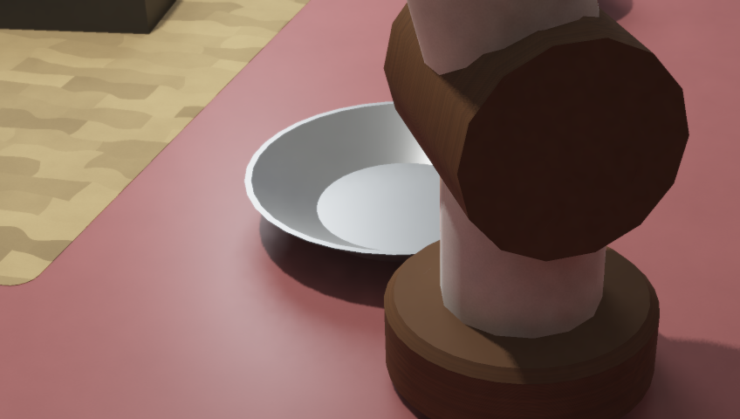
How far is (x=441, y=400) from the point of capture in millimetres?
478

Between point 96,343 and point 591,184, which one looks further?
point 96,343

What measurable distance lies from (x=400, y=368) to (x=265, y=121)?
0.862 ft

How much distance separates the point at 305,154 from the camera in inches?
25.76

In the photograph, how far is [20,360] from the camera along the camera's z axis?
534 mm

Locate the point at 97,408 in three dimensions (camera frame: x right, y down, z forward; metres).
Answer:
(-0.108, 0.078, 0.505)

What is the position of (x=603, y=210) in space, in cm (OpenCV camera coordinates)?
(8.0, 0.0, 44.0)

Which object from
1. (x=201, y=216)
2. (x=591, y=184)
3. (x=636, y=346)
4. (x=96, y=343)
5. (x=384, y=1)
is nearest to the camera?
(x=591, y=184)

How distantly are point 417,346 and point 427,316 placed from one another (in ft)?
0.055

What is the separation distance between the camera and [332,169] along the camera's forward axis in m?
0.655

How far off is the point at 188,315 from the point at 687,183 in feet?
0.856

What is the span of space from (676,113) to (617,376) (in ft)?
0.340

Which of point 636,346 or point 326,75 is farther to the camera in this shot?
point 326,75

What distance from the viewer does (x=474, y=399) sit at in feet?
1.539

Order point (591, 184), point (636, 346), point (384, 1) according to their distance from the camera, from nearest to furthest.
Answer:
point (591, 184) → point (636, 346) → point (384, 1)

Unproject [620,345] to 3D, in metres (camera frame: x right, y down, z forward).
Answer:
(0.092, 0.050, 0.472)

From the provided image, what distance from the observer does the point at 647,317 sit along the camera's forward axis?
0.487m

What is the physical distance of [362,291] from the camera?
571 mm

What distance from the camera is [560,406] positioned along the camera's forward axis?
0.466 metres

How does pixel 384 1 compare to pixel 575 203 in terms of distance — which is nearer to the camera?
pixel 575 203

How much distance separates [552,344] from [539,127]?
9.6 cm

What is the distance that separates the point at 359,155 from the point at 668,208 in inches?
6.24

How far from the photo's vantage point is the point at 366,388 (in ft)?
1.674
